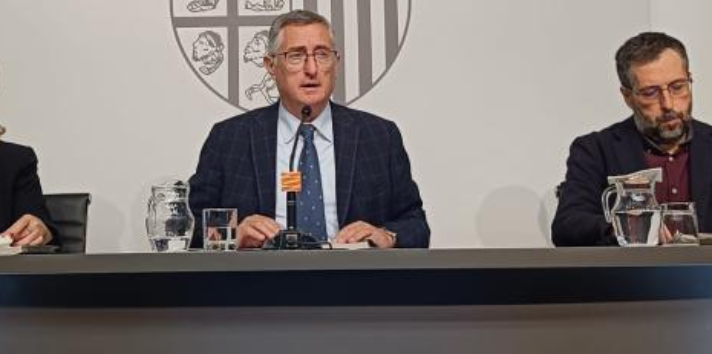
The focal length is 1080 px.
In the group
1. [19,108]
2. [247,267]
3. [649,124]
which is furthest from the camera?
[19,108]

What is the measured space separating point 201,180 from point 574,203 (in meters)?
1.02

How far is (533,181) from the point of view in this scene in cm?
378

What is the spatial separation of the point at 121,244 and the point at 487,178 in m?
1.27

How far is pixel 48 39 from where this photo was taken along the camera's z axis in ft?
12.1

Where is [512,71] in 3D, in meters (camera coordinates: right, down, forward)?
(0.54, -0.37, 3.80)

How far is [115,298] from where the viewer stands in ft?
6.61

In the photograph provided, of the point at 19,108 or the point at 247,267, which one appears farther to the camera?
the point at 19,108

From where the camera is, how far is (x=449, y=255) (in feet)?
6.34

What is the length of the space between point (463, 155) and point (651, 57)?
0.97m

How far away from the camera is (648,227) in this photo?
7.29 feet

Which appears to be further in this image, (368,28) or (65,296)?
(368,28)

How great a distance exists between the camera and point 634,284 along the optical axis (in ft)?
6.77

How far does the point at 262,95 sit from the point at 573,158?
45.8 inches

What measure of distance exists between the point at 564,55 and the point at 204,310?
2.16m

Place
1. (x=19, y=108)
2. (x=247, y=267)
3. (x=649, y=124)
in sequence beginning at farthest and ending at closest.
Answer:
(x=19, y=108), (x=649, y=124), (x=247, y=267)

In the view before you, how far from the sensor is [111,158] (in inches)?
145

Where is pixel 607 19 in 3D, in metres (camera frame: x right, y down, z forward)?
(0.87, -0.55, 3.81)

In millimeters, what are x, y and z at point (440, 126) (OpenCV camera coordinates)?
(289, -176, 3769)

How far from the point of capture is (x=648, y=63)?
293 centimetres

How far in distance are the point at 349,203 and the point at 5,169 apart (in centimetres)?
95

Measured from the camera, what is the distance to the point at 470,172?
12.4 ft

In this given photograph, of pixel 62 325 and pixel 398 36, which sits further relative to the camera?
pixel 398 36
